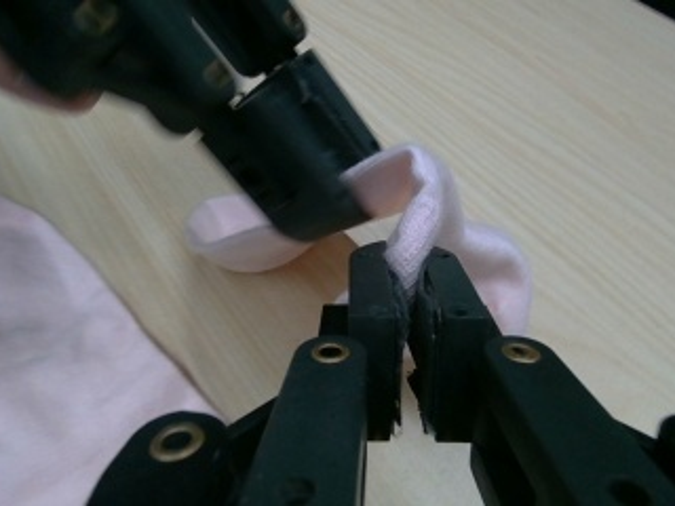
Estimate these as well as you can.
distance from camera to the pink sock located at (420, 216) in cm? Format: JSON
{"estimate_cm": 9.9}
Between pixel (106, 150) and pixel (629, 397), which is at greater depth? Format: JSON
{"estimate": "pixel (106, 150)"}
Who is nearer to the camera, pixel (444, 41) or pixel (161, 135)? Format: JSON
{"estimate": "pixel (161, 135)"}
